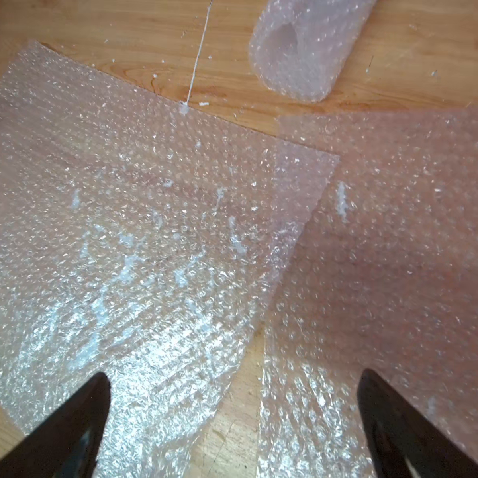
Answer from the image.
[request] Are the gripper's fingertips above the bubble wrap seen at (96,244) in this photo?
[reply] no
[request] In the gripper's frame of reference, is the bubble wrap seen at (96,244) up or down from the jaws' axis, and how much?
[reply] down: 3.4 centimetres
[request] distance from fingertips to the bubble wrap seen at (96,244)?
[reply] 20.9 centimetres
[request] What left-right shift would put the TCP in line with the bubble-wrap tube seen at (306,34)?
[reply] right: 4.9 centimetres
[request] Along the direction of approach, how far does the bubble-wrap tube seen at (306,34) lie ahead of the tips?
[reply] 17.2 centimetres
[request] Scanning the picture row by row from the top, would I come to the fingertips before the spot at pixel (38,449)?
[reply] yes
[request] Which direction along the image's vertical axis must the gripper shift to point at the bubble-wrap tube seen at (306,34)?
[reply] up
